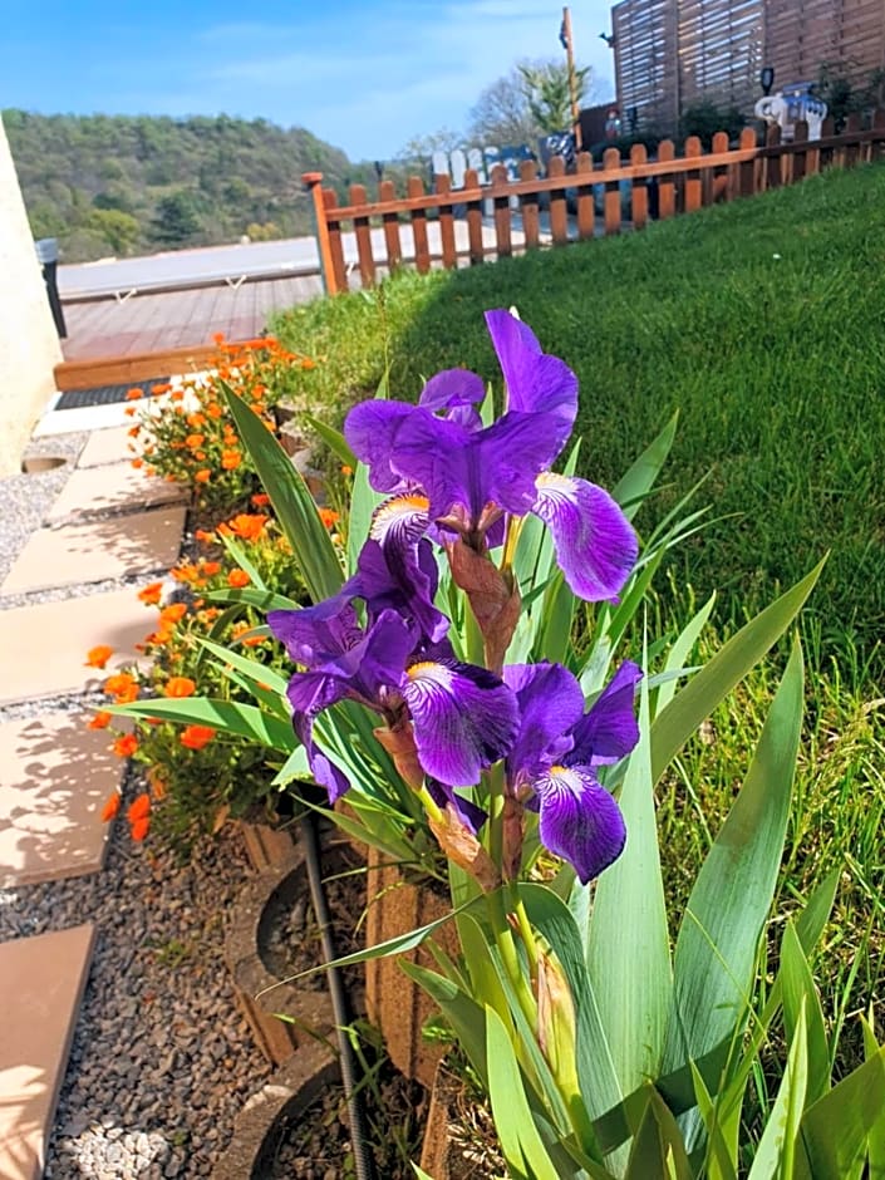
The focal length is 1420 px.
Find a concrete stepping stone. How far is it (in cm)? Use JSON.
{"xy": [112, 492], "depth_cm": 489.4}
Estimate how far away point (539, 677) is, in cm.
191.0
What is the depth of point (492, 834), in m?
1.96
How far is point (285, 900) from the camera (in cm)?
277.9
